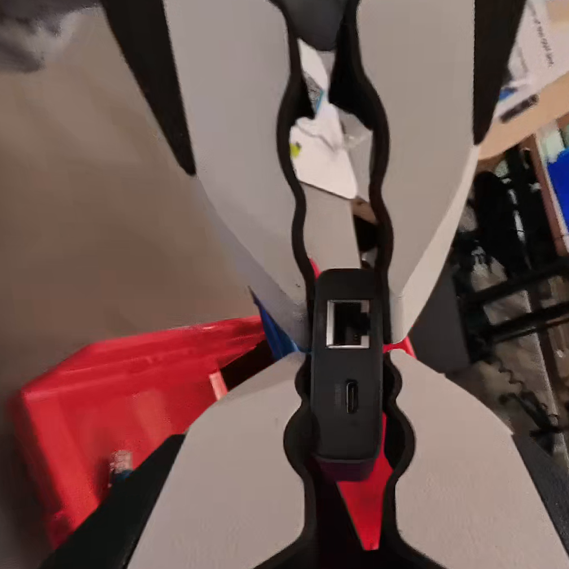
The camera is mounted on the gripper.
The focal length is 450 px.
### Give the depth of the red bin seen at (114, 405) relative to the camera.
The red bin seen at (114, 405) sits about 30.9 centimeters away.

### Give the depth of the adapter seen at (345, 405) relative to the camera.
The adapter seen at (345, 405) sits about 10.8 centimeters away.

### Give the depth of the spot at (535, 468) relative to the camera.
The spot at (535, 468) sits about 7.4 centimeters away.

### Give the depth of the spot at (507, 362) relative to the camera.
The spot at (507, 362) sits about 287.3 centimeters away.

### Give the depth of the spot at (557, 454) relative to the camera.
The spot at (557, 454) sits about 293.7 centimeters away.

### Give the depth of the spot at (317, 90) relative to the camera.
The spot at (317, 90) sits about 65.4 centimeters away.

